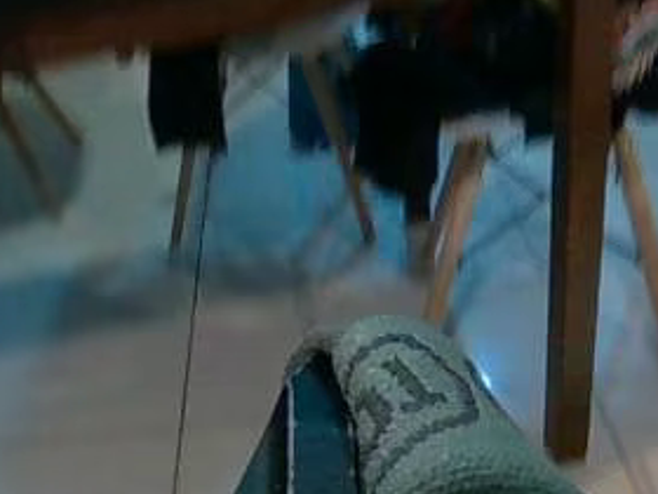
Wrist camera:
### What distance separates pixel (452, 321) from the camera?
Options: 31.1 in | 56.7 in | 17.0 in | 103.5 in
56.7 in

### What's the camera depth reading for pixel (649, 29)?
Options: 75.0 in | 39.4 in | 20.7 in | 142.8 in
39.4 in

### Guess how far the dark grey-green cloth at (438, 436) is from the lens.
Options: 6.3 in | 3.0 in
3.0 in

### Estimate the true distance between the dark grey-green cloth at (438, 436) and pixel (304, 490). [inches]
0.5 in

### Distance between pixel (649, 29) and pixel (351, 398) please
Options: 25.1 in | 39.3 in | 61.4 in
39.3 in

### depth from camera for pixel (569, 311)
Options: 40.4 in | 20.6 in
40.4 in

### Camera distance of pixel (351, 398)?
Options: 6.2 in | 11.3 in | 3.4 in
3.4 in

